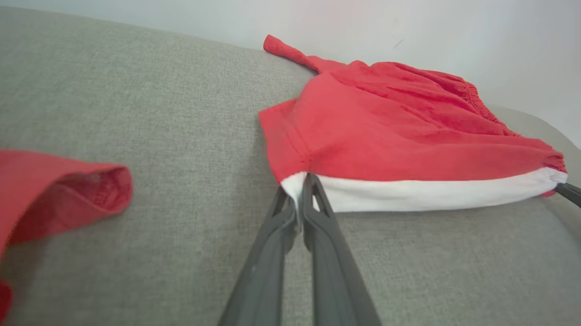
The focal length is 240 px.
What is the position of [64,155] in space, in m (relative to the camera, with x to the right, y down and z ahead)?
(-0.113, -0.004, 0.119)

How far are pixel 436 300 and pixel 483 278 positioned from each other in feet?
0.153

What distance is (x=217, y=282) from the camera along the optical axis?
4.15 inches

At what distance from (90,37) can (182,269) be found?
0.206 m

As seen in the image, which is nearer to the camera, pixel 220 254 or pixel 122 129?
pixel 220 254

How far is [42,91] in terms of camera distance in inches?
5.50

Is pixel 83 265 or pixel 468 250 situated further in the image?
pixel 468 250

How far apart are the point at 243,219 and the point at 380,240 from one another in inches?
3.16

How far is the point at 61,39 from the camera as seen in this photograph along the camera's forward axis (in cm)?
17.8

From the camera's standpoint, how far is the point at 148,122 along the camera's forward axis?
0.146 metres

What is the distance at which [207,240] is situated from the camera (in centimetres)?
11.4

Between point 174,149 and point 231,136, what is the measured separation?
0.035 metres

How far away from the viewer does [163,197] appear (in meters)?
0.120

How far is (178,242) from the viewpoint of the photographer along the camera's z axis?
4.35 inches

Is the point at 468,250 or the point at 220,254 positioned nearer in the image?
the point at 220,254

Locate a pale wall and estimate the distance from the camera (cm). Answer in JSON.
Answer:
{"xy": [424, 20], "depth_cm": 42.8}

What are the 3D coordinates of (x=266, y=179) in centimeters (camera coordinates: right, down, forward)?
(-1.4, 1.0, 14.4)

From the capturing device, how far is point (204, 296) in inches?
3.99

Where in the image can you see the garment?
[375,113]

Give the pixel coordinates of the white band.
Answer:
(298, 185)
